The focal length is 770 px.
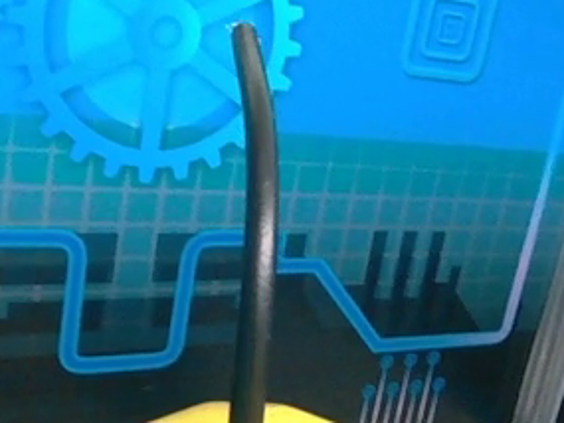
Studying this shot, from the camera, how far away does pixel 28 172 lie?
2.247 feet

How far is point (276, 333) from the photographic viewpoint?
2.872ft

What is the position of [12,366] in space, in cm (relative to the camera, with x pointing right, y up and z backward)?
(-26.0, -15.0, -73.7)

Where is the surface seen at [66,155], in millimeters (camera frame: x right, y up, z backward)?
(-198, 52, -696)

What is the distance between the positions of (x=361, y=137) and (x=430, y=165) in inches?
4.20

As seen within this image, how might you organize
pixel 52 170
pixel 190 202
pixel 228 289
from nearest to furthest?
pixel 52 170, pixel 190 202, pixel 228 289

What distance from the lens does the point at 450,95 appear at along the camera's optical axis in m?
0.880

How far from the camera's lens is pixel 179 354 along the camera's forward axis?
824mm

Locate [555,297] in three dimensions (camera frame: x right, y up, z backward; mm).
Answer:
(364, -114, -1063)

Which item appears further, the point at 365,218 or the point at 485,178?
the point at 485,178

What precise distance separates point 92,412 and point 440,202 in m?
0.459

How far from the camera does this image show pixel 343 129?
83.1 centimetres

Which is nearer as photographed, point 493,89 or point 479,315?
point 493,89

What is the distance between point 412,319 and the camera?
0.967 metres

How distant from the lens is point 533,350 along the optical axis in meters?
1.088

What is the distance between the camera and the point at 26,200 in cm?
69.2

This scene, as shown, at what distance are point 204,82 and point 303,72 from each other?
0.109 meters

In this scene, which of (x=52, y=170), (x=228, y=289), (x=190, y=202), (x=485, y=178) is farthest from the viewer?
(x=485, y=178)

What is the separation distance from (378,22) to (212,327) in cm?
36.8

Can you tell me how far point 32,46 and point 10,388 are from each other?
13.08 inches

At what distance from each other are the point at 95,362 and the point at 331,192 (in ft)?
1.004

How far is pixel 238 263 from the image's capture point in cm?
82.4
